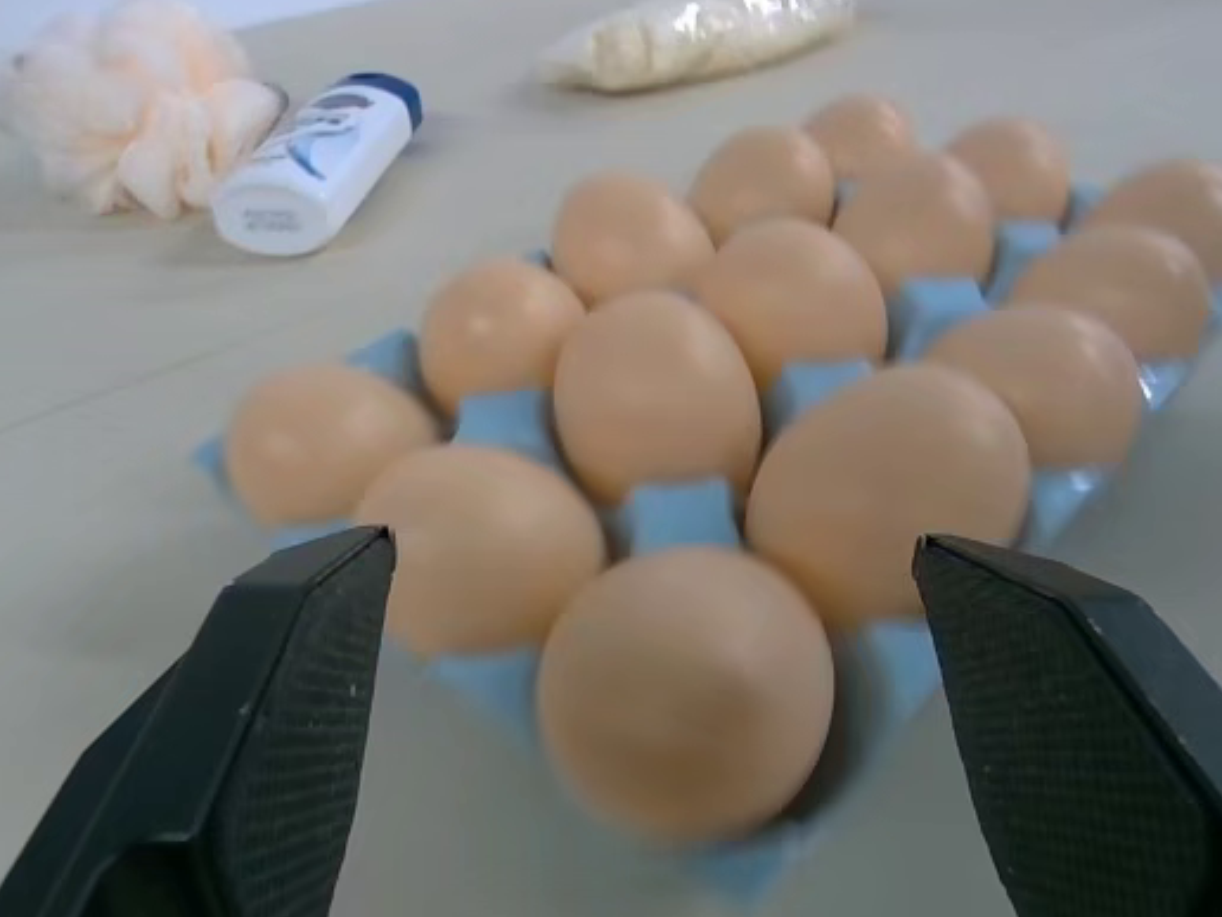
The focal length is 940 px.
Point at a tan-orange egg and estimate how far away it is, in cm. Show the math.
Location: (690, 664)
Opposite edges: (538, 695), (832, 695)
Apparent size = 832 - 538 = 294 px
Physical size ≈ 3.9 cm
Depth = focal length × physical size / apparent size = 940 × 3.9 / 294 = 12.5 cm
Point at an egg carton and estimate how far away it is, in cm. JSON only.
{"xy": [884, 664], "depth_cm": 12.9}
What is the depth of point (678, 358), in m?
0.168
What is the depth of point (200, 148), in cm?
36.5
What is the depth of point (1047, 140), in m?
0.249
